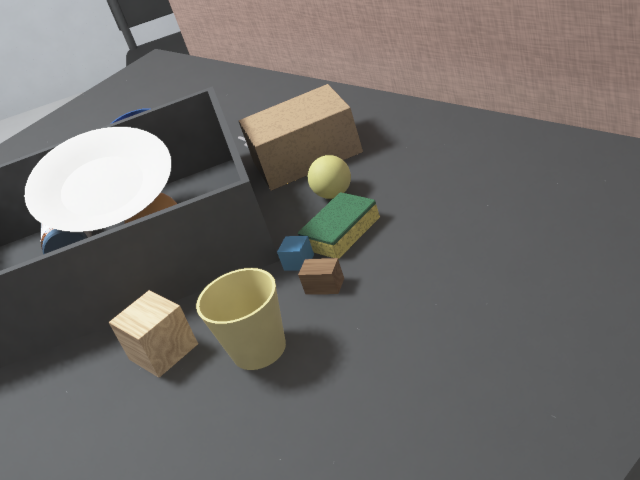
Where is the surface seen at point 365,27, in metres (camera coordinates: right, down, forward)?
(0.075, -0.348, 1.424)

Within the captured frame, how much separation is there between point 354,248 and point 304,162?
205 millimetres

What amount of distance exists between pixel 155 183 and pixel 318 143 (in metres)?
0.231

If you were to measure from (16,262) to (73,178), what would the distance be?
0.168m

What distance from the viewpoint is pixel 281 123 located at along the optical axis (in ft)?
3.944

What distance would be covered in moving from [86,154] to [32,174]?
0.077m

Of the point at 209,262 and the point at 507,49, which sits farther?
the point at 507,49

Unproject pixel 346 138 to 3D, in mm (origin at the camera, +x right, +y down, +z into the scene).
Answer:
(37, -141, 1207)

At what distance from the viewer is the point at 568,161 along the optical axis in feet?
3.521

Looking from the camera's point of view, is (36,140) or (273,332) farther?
(36,140)

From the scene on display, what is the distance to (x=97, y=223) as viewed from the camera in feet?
3.573

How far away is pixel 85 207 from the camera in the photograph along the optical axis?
44.39 inches

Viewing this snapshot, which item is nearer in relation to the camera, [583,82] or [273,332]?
[273,332]

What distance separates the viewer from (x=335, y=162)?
3.678ft

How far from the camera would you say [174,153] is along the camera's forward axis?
128.1cm

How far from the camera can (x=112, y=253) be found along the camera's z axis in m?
1.009

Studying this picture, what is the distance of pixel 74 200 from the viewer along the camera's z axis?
113.9 centimetres
